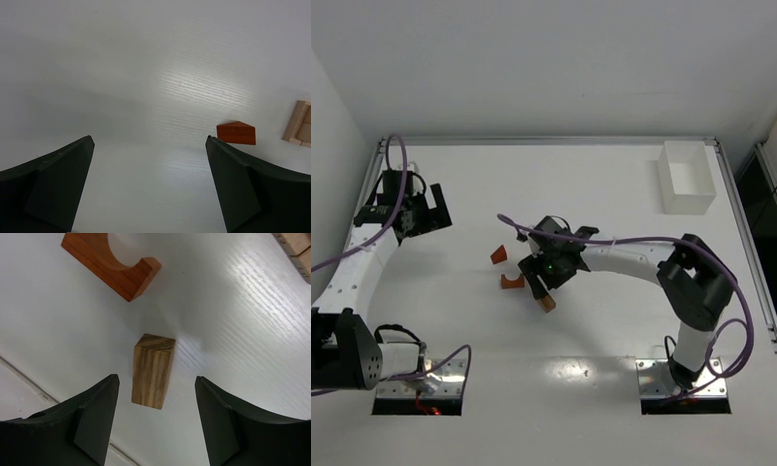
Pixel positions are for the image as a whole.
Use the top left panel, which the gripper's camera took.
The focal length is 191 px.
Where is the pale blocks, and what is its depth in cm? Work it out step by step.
Position in the image: (297, 124)
Opposite edges: (296, 102), (296, 144)
Size in the image = 144 − 102 = 42 px
Actual size ≈ 7.4 cm
Depth = focal length × actual size / size in the image = 191 × 7.4 / 42 = 33.7 cm
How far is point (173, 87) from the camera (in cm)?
29.6
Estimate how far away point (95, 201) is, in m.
0.316
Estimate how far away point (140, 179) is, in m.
0.319
